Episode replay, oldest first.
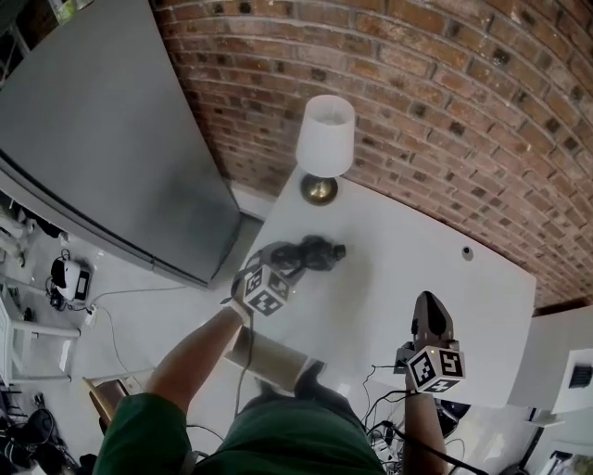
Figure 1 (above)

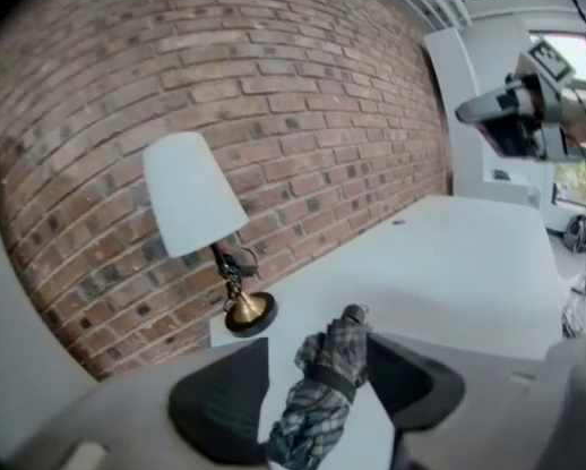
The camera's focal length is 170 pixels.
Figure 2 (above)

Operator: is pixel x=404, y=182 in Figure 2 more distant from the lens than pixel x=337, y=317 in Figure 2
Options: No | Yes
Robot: Yes
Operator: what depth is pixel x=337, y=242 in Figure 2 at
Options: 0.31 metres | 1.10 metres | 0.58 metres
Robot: 0.58 metres
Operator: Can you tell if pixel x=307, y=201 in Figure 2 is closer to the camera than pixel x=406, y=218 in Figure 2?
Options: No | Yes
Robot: Yes
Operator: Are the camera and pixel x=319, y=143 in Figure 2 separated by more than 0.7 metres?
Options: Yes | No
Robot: No
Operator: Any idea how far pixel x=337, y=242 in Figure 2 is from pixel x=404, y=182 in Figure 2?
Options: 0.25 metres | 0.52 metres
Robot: 0.52 metres
